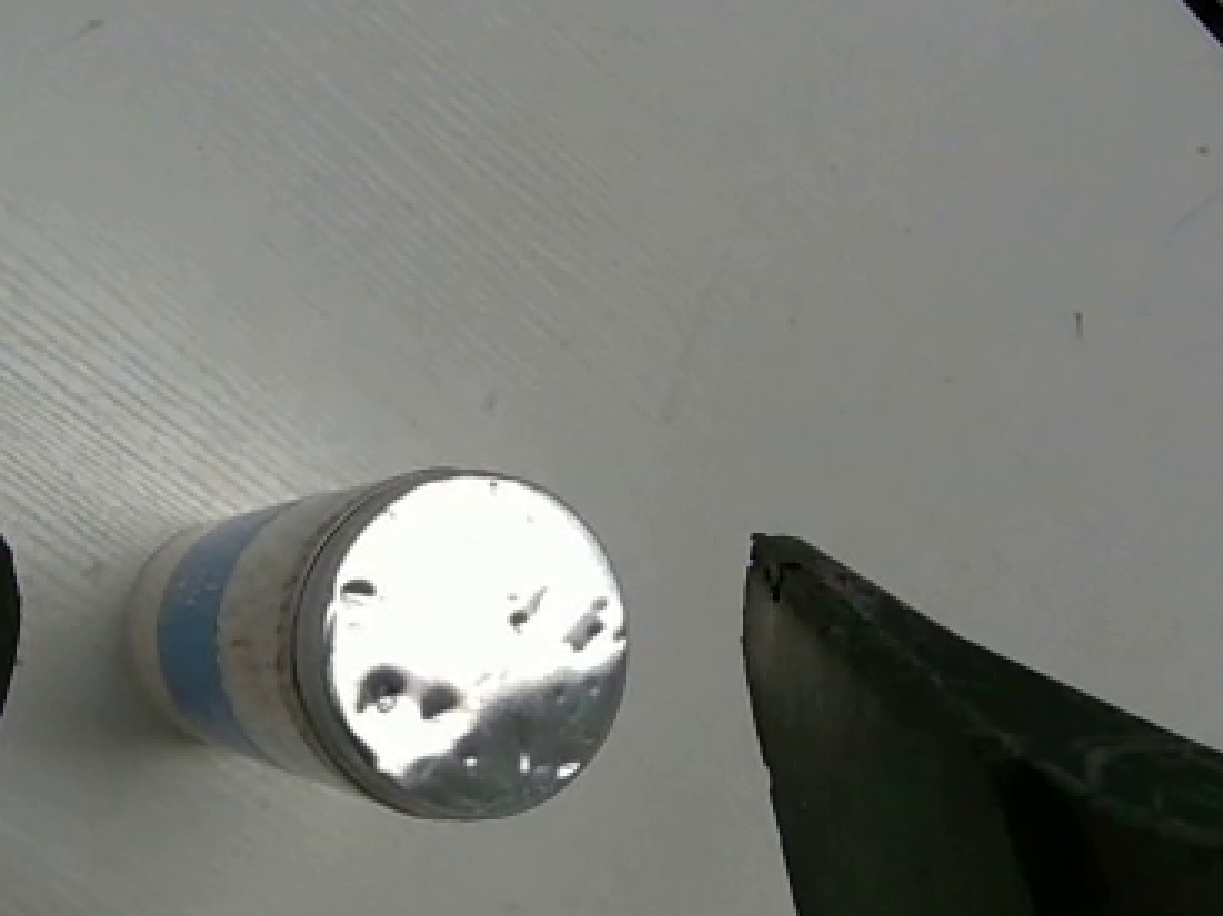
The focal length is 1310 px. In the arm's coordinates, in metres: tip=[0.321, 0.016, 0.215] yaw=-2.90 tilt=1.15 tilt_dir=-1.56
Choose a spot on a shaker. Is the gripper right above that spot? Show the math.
Shaker: at (454, 637)
Where the gripper would land: (36, 627)
Offset right in the image ≈ 0.039 m
Offset up in the image ≈ -0.006 m
Image right, in the arm's axes = (cos(yaw), sin(yaw)) = (cos(-2.90), sin(-2.90)) = (-0.971, -0.239)
Image up, in the arm's axes = (-sin(yaw), cos(yaw)) = (0.239, -0.971)
Move = offset right × image right + offset up × image up = 0.039 × (-0.971, -0.239) + (-0.006) × (0.239, -0.971) = (-0.039, -0.003) m
Target = tip + move = (0.321, 0.016) + (-0.039, -0.003) = (0.282, 0.013) m
Length of the move = √((-0.039)² + (-0.003)²) = 0.039 m
Lined up (within 0.02 m)? 0.039 ≥ 0.02, so no
